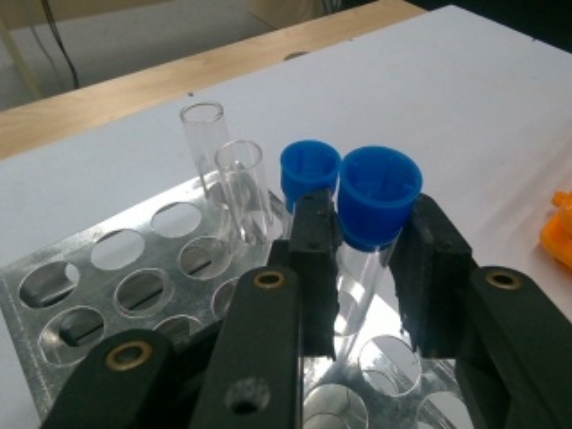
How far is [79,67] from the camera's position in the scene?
67.16 inches

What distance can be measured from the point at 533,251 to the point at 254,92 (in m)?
0.263

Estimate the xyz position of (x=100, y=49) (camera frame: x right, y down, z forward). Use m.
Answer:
(-0.825, -0.743, 1.816)

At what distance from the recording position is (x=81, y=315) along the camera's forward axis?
13.1 cm

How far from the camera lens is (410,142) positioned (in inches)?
12.25

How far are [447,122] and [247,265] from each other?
0.263m

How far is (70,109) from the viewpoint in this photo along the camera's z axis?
0.374 m

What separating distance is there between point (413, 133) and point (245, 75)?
171mm

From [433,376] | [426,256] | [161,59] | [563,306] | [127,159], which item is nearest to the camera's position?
[426,256]

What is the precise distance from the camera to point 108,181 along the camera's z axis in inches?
11.03

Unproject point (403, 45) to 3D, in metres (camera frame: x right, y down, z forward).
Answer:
(0.133, -0.192, 0.429)

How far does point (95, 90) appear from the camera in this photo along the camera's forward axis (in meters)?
0.398

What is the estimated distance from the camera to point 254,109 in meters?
0.341

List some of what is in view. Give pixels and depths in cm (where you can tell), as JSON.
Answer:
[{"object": "blue cap", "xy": [376, 190]}, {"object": "metal rack", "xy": [77, 295], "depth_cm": 13.6}]

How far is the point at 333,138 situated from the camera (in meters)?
0.313

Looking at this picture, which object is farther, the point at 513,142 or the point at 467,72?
the point at 467,72

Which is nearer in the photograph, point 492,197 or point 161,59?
point 492,197

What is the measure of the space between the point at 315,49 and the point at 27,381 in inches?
17.16
